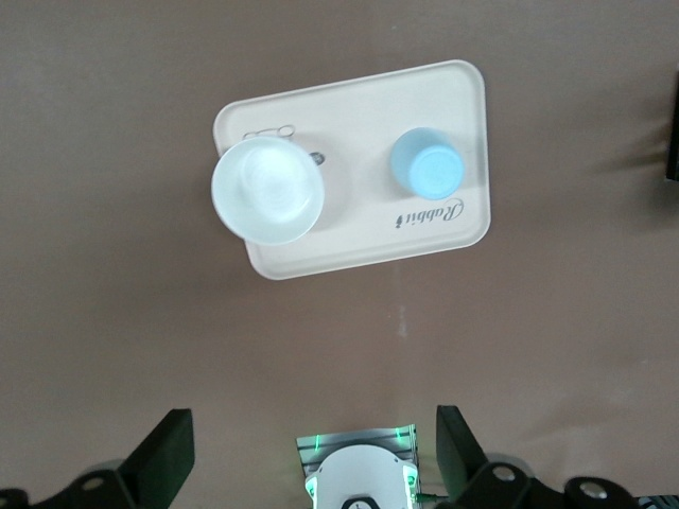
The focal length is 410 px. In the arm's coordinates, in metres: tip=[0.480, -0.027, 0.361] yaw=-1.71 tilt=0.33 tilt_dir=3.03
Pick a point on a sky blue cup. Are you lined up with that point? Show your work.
Sky blue cup: pixel (428, 167)
Spot straight below the gripper: (330, 189)
Gap right in the picture ≈ 0.098 m
Gap up in the picture ≈ 0.041 m
Picture right, in the arm's axes = (cos(yaw), sin(yaw)) = (cos(-1.71), sin(-1.71)) = (-0.139, -0.990)
Picture up, in the arm's axes = (-sin(yaw), cos(yaw)) = (0.990, -0.139)
Move = gap right × picture right + gap up × picture up = 0.098 × (-0.139, -0.990) + 0.041 × (0.990, -0.139) = (0.027, -0.103) m
New position = tip + move = (0.480, -0.027) + (0.027, -0.103) = (0.507, -0.130) m
Length of the move = √(0.027² + (-0.103)²) = 0.106 m
Lined up (within 0.02 m)? 0.106 ≥ 0.02, so no
